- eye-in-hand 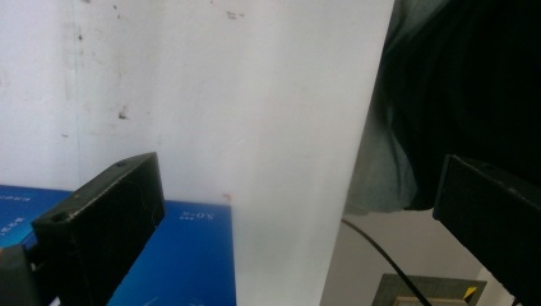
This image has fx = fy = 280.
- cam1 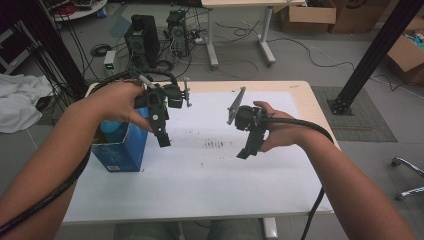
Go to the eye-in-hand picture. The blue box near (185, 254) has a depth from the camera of 220 mm.
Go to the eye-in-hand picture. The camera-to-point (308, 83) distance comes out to 293 mm.
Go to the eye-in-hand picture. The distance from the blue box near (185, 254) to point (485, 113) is 357 mm.
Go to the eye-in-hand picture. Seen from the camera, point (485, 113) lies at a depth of 320 mm.
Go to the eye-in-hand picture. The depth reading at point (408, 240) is 1168 mm.
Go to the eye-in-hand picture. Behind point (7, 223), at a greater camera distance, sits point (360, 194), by 222 mm.
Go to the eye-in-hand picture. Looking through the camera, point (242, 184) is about 312 mm away.
